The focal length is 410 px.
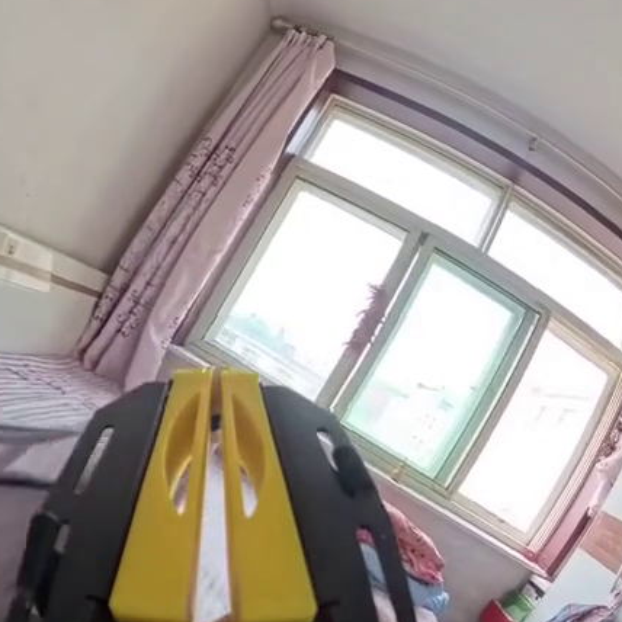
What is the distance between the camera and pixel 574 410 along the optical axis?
9.292ft

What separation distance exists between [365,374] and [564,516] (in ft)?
6.390

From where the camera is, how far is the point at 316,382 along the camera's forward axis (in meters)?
2.913

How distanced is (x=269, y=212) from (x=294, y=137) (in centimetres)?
58.5

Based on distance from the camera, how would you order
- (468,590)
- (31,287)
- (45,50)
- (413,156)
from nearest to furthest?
(45,50) → (31,287) → (468,590) → (413,156)

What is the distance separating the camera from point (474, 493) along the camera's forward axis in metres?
2.813

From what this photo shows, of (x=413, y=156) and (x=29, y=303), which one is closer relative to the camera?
(x=29, y=303)

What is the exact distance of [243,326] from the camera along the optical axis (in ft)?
9.910

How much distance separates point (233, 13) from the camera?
2438 mm

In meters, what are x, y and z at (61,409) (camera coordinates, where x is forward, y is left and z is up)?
(1.733, 1.231, -0.466)

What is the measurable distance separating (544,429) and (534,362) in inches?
20.02

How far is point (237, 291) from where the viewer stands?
3054 mm

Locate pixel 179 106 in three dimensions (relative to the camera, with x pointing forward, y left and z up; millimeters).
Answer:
(2461, 797, 1374)

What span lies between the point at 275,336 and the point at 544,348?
203.3cm

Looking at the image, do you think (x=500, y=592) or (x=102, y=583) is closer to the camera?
(x=102, y=583)

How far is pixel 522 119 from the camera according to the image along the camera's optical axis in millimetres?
2468

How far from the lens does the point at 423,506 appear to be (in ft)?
8.190

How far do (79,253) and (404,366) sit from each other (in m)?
2.306

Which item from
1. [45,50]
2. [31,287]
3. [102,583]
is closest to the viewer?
[102,583]

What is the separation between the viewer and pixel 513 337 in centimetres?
288.6

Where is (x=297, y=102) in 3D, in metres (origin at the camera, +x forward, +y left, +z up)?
(2.681, 0.042, 1.435)

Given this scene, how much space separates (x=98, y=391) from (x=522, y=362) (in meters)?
2.923

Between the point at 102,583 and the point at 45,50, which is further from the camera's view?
the point at 45,50
